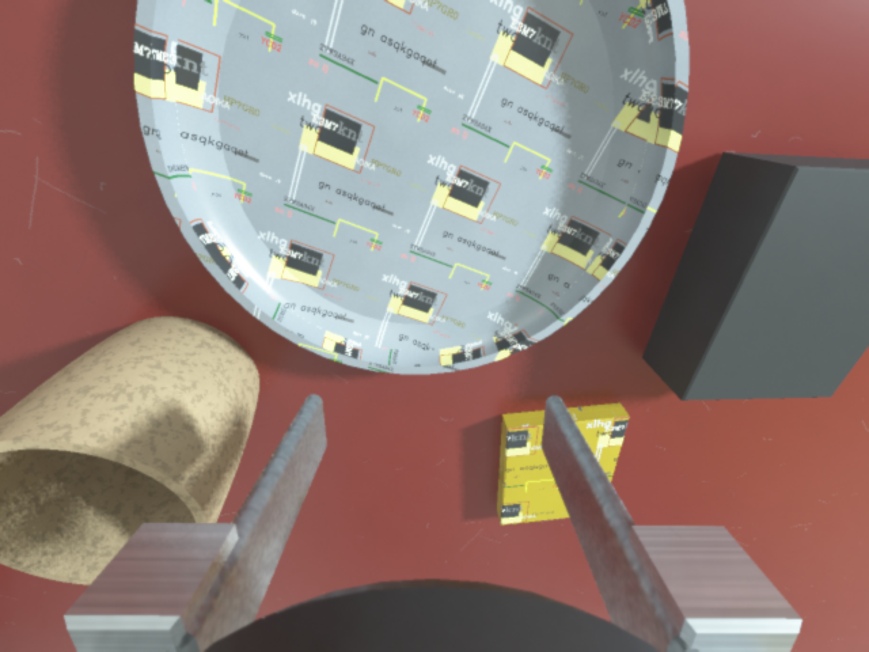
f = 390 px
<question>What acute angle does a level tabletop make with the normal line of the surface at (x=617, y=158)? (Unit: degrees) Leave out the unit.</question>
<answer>63</answer>
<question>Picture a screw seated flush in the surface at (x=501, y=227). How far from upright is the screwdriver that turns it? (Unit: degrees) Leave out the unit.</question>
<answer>0</answer>
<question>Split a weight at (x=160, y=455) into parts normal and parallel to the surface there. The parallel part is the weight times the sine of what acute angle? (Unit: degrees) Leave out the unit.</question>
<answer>90</answer>
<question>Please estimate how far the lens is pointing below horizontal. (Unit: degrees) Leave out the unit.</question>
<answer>59</answer>
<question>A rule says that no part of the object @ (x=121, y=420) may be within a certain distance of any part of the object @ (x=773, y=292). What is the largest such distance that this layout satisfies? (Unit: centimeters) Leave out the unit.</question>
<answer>19.0</answer>
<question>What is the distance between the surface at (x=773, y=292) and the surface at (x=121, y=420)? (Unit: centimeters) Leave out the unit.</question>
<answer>22.9</answer>
